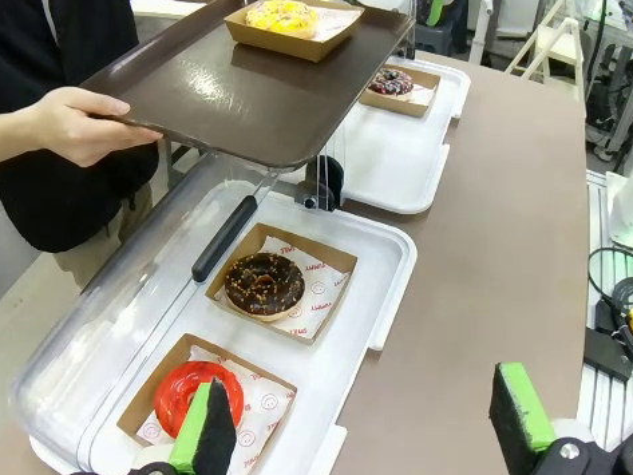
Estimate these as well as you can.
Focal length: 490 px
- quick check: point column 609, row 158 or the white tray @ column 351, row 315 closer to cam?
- The white tray @ column 351, row 315, it seems.
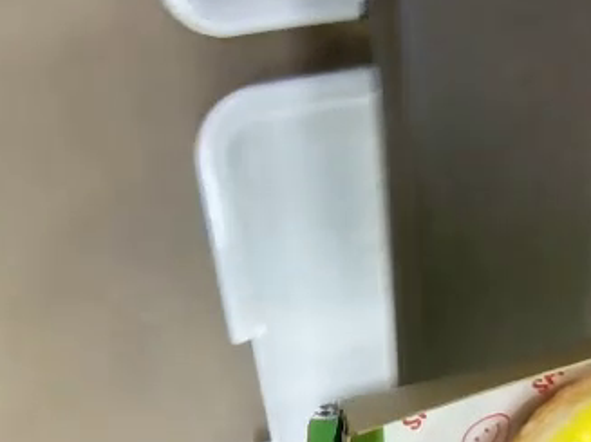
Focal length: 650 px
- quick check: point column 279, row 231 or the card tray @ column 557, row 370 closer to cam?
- The card tray @ column 557, row 370, it seems.
